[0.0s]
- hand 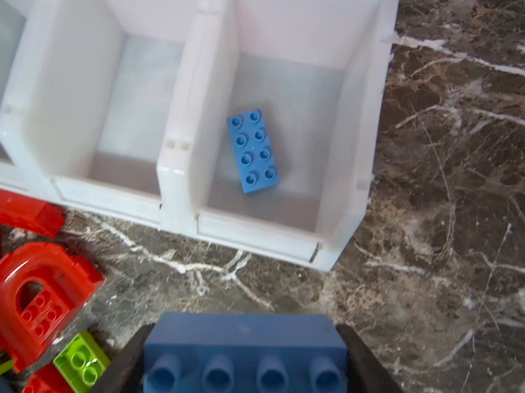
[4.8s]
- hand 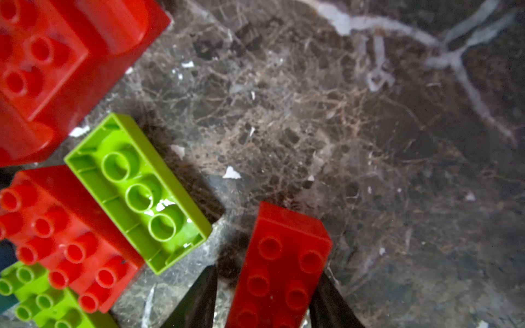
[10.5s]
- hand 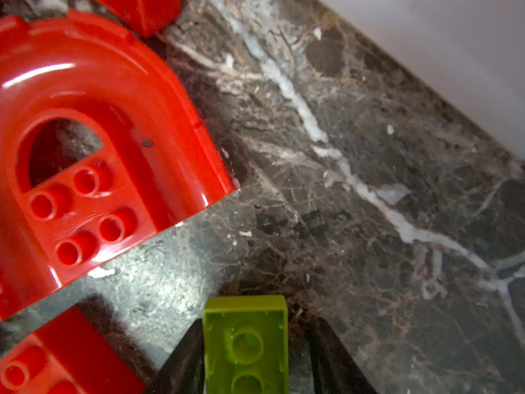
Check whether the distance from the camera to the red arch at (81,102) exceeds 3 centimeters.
Yes.
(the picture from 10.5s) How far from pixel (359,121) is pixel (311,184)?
3.1 centimeters.
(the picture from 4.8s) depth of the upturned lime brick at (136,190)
8.7 centimeters.
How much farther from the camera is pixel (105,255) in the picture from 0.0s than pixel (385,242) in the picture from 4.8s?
14.0 centimeters.
